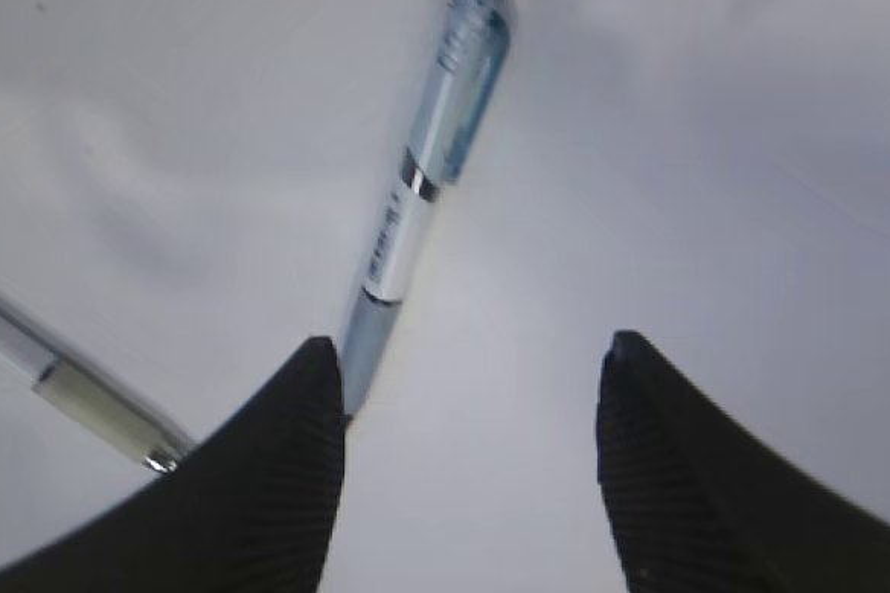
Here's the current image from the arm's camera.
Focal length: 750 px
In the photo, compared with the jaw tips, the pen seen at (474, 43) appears higher.
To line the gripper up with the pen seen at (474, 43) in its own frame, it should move 0.4 centimetres to the right and 3.4 centimetres up.
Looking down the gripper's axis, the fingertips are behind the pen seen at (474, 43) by 7.1 centimetres.
